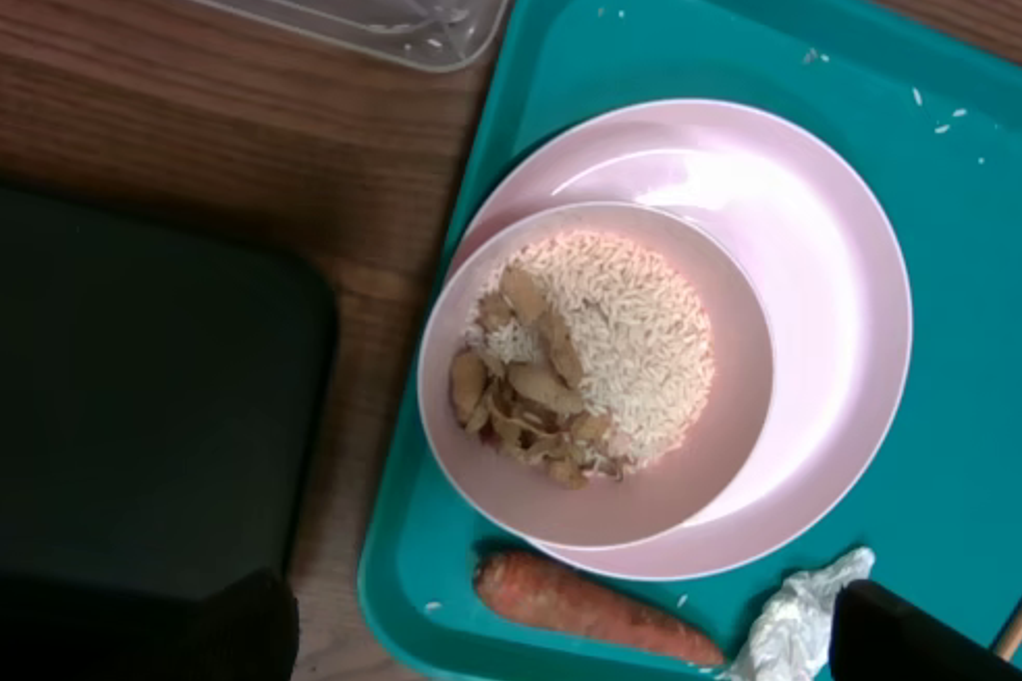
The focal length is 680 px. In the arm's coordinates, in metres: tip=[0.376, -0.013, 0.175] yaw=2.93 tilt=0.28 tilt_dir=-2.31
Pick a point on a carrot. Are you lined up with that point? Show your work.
Carrot: pixel (534, 592)
Going straight down, the gripper lands at: (504, 373)
Offset right in the image ≈ 0.011 m
Offset up in the image ≈ -0.091 m
Image right, in the arm's axes = (cos(yaw), sin(yaw)) = (cos(2.93), sin(2.93)) = (-0.978, 0.210)
Image up, in the arm's axes = (-sin(yaw), cos(yaw)) = (-0.210, -0.978)
Move = offset right · image right + offset up · image up = 0.011 · (-0.978, 0.210) + (-0.091) · (-0.210, -0.978) = (0.008, 0.091) m
New position = tip + move = (0.376, -0.013) + (0.008, 0.091) = (0.384, 0.078) m
Length of the move = √(0.008² + 0.091²) = 0.091 m
Lined up (within 0.02 m)? 0.091 ≥ 0.02, so no
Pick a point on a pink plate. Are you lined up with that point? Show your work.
Pink plate: pixel (705, 158)
Going straight down, the gripper lands at: (504, 373)
Offset right in the image ≈ 0.077 m
Offset up in the image ≈ 0.076 m
Image right, in the arm's axes = (cos(yaw), sin(yaw)) = (cos(2.93), sin(2.93)) = (-0.978, 0.210)
Image up, in the arm's axes = (-sin(yaw), cos(yaw)) = (-0.210, -0.978)
Move = offset right · image right + offset up · image up = 0.077 · (-0.978, 0.210) + 0.076 · (-0.210, -0.978) = (-0.091, -0.058) m
New position = tip + move = (0.376, -0.013) + (-0.091, -0.058) = (0.285, -0.071) m
Length of the move = √((-0.091)² + (-0.058)²) = 0.108 m
Lined up (within 0.02 m)? 0.108 ≥ 0.02, so no
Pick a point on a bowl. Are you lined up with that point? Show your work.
Bowl: pixel (613, 513)
Going straight down, the gripper lands at: (504, 373)
Offset right in the image ≈ 0.039 m
Offset up in the image ≈ -0.054 m
Image right, in the arm's axes = (cos(yaw), sin(yaw)) = (cos(2.93), sin(2.93)) = (-0.978, 0.210)
Image up, in the arm's axes = (-sin(yaw), cos(yaw)) = (-0.210, -0.978)
Move = offset right · image right + offset up · image up = 0.039 · (-0.978, 0.210) + (-0.054) · (-0.210, -0.978) = (-0.027, 0.061) m
New position = tip + move = (0.376, -0.013) + (-0.027, 0.061) = (0.349, 0.048) m
Length of the move = √((-0.027)² + 0.061²) = 0.067 m
Lined up (within 0.02 m)? 0.067 ≥ 0.02, so no
